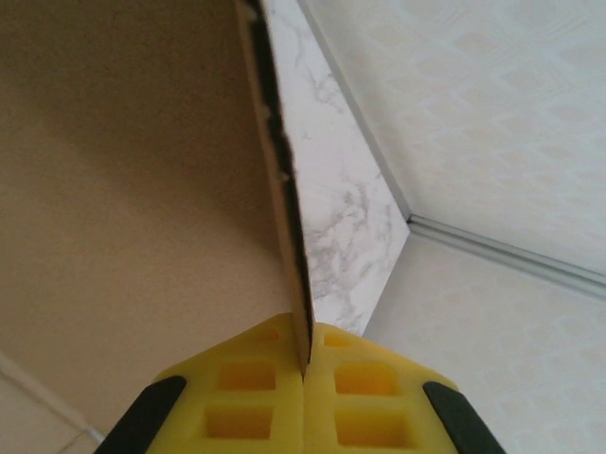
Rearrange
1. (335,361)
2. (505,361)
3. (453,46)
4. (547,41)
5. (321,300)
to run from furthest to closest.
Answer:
(505,361) → (321,300) → (453,46) → (547,41) → (335,361)

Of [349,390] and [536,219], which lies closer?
[349,390]

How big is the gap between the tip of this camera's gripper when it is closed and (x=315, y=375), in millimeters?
29

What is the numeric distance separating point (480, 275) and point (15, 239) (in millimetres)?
715

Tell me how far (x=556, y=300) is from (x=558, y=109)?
0.465m

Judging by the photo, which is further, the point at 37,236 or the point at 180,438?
the point at 37,236

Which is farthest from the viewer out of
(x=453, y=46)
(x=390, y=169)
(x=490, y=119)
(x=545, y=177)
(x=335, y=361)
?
(x=390, y=169)

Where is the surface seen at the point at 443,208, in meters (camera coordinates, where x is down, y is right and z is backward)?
(-0.029, 0.247, -0.644)

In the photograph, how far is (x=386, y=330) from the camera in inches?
28.42

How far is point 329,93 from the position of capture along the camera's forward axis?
35.2 cm

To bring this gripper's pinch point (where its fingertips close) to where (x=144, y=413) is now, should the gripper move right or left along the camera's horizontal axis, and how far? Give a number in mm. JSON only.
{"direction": "left", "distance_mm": 25}

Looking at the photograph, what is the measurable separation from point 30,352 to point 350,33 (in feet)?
1.039

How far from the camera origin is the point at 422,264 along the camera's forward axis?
0.737m

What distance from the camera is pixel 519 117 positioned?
31.8cm

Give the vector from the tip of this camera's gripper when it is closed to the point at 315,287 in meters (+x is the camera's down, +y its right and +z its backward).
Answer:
(0.047, 0.017, -0.369)

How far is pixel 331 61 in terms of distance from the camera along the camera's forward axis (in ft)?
1.124

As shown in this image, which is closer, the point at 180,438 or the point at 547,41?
the point at 180,438

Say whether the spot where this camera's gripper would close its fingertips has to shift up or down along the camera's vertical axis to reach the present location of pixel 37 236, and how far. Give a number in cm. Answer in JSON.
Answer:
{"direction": "up", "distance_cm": 2.6}

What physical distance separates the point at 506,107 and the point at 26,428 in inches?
14.92

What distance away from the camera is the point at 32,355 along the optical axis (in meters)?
0.140

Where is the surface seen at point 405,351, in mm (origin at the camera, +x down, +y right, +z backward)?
(237, 196, -695)

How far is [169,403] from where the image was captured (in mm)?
58

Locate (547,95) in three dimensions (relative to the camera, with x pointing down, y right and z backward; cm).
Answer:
(-9.9, 18.7, -27.8)

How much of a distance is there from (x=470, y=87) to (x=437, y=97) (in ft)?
0.130

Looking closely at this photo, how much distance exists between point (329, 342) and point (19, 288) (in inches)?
4.48

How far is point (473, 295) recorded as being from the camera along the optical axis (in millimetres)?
680

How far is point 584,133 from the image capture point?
299 millimetres
